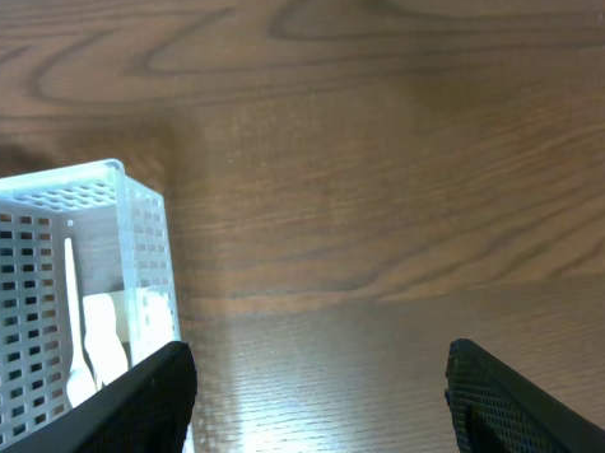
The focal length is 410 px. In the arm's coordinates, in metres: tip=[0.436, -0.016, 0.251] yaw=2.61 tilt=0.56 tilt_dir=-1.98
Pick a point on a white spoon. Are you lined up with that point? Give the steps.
White spoon: at (80, 374)
Going straight down, the gripper lands at: (337, 301)
Offset right in the image ≈ -0.221 m
Offset up in the image ≈ -0.065 m
Image right, in the arm's axes = (cos(yaw), sin(yaw)) = (cos(2.61), sin(2.61)) = (-0.862, 0.507)
Image up, in the arm's axes = (-sin(yaw), cos(yaw)) = (-0.507, -0.862)
Move = offset right · image right + offset up · image up = -0.221 · (-0.862, 0.507) + (-0.065) · (-0.507, -0.862) = (0.223, -0.056) m
Goal = tip + move = (0.436, -0.016) + (0.223, -0.056) = (0.659, -0.072) m
Distance to move = √(0.223² + (-0.056)²) = 0.230 m
Lined up (within 0.02 m)? 0.230 ≥ 0.02, so no
